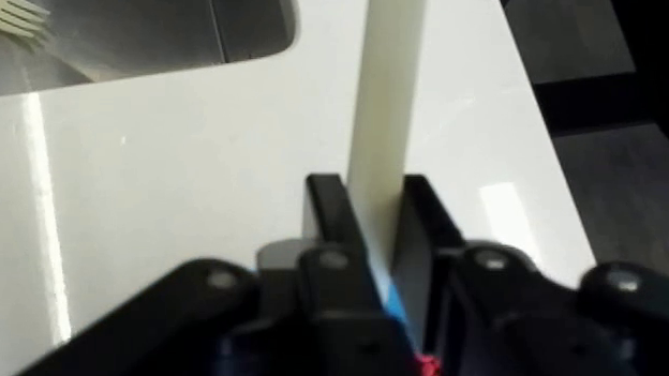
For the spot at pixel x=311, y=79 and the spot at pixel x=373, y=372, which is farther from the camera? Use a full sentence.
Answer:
Of the spot at pixel x=311, y=79 and the spot at pixel x=373, y=372, the one with the larger depth is the spot at pixel x=311, y=79.
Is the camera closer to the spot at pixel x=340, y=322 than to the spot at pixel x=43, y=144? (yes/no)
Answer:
yes
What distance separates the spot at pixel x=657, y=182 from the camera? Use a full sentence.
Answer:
The camera sees the spot at pixel x=657, y=182 at a depth of 140 cm.
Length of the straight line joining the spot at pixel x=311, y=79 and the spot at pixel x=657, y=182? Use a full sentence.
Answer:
As the crow flies, the spot at pixel x=311, y=79 to the spot at pixel x=657, y=182 is 122 cm.
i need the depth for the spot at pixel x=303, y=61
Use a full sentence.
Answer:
The distance from the camera to the spot at pixel x=303, y=61 comes out to 30 cm.
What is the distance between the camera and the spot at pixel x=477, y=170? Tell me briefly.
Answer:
The depth of the spot at pixel x=477, y=170 is 31 cm.
